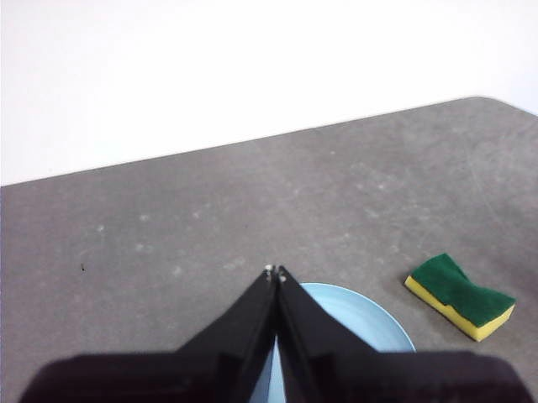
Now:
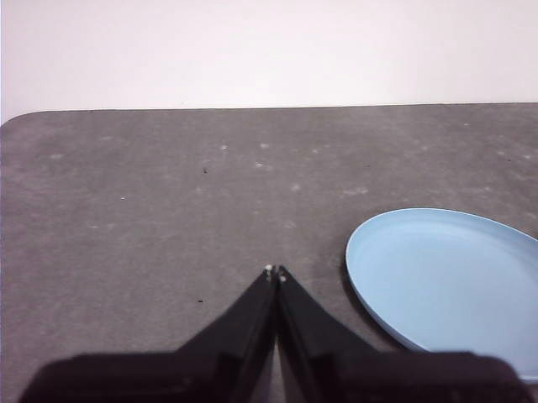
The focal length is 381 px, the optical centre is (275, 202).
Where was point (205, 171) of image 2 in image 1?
[83, 268]
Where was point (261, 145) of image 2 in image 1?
[141, 217]
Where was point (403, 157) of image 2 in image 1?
[277, 207]
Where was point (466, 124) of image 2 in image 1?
[333, 153]
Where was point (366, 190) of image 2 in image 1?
[243, 259]
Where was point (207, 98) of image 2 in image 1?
[78, 161]
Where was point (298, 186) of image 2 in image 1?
[180, 269]
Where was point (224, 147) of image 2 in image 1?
[101, 227]
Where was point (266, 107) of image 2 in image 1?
[145, 158]
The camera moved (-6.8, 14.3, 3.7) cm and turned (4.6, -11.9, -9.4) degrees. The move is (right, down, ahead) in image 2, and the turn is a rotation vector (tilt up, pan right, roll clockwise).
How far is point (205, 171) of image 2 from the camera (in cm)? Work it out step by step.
Same point in image 1: (83, 268)
Lens distortion: small
Without the rotation = (83, 268) rotated by (-4.6, 11.9, 9.4) degrees = (162, 269)
Disparity in y = 269 - 171 = 98 px
Pixels from centre = 269 - 202 = 67 px
Depth = (focal length * move down - pixels from centre * move ahead) / disparity = (381 * 14.3 - 67 * 3.7) / 98 = (5448.3 - 247.9) / 98 = 5200.4 / 98 = 53.1 cm
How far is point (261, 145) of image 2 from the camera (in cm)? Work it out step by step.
Same point in image 1: (141, 217)
Lens distortion: small
Without the rotation = (141, 217) rotated by (-4.6, 11.9, 9.4) degrees = (221, 231)
Disparity in y = 231 - 145 = 86 px
Pixels from centre = 231 - 202 = 29 px
Depth = (focal length * move down - pixels from centre * move ahead) / disparity = (381 * 14.3 - 29 * 3.7) / 86 = (5448.3 - 107.3) / 86 = 5341 / 86 = 62.1 cm
